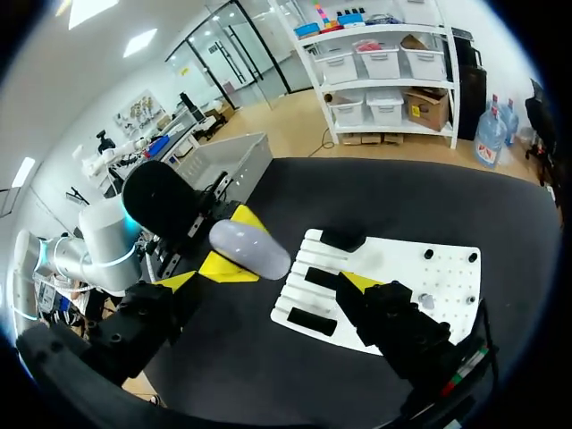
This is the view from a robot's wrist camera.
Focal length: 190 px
Guess how far the spot at (376, 100) is from the lens. -> The image puts the spot at (376, 100) at a depth of 115.6cm.
Guess how far the spot at (396, 246) is from the lens. -> The image puts the spot at (396, 246) at a depth of 22.3cm.
Guess how far the spot at (396, 88) is from the lens. -> The image puts the spot at (396, 88) at a depth of 106.0cm.
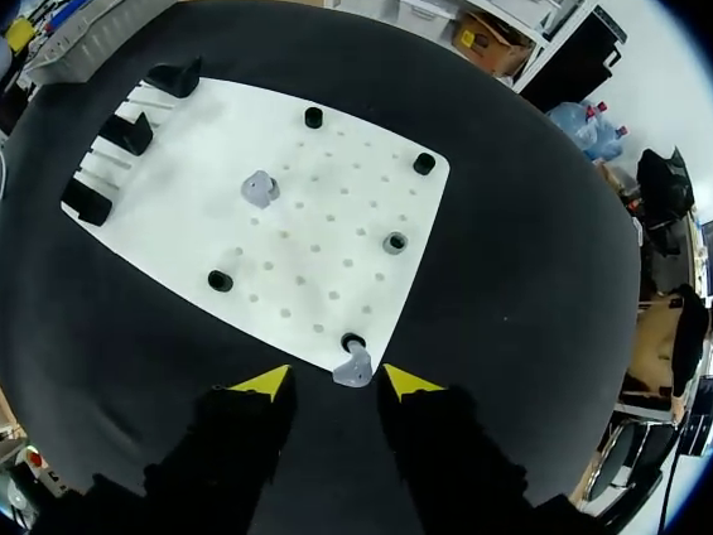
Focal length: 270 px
Guess how far the spot at (163, 382) is from the lens. -> The image puts the spot at (163, 382) at a depth of 12.7cm.
Guess how far the spot at (423, 71) is from the lens. -> The image puts the spot at (423, 71) at a depth of 19.7cm.
Guess how far the spot at (496, 104) is from the lens. -> The image puts the spot at (496, 104) at a depth of 20.5cm.
